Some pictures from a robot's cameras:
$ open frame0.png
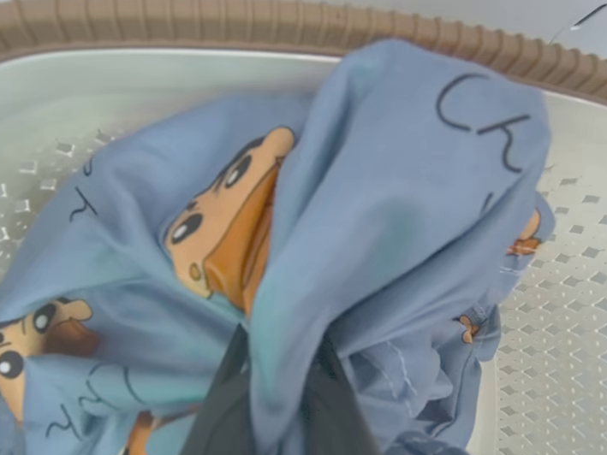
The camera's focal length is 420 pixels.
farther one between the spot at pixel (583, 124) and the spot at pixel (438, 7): the spot at pixel (438, 7)
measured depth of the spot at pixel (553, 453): 201mm
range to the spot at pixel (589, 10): 191mm
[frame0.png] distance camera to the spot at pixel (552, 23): 200mm
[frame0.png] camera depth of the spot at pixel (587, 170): 147mm
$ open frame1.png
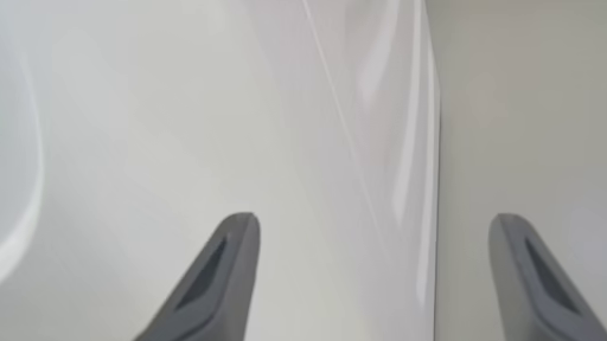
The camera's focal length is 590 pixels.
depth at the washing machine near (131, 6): 168mm
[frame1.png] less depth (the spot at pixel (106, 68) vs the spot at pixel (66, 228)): the spot at pixel (106, 68)
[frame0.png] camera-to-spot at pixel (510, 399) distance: 223mm
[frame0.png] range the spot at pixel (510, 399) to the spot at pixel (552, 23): 191mm
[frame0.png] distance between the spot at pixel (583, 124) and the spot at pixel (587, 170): 31mm
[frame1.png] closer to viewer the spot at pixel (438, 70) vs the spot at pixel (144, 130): the spot at pixel (144, 130)
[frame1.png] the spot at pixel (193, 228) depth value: 237mm
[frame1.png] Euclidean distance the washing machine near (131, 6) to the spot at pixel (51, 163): 84mm
